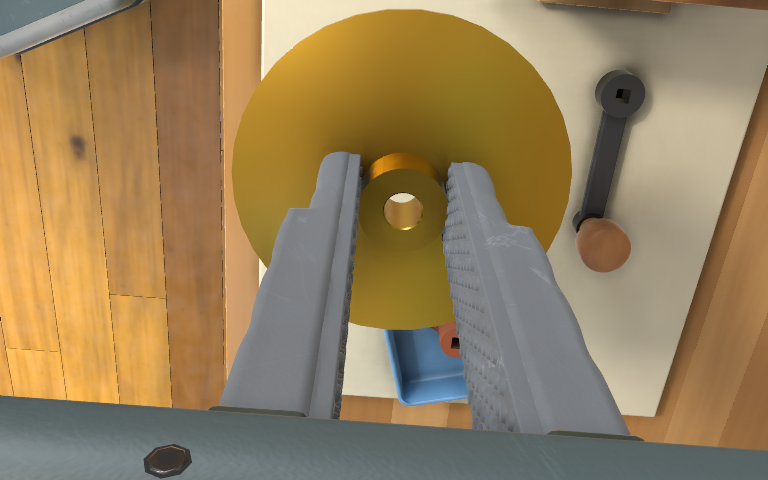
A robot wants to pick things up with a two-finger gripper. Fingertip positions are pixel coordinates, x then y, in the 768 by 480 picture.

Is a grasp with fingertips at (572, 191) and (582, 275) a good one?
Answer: Yes

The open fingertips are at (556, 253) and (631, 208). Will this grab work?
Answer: Yes

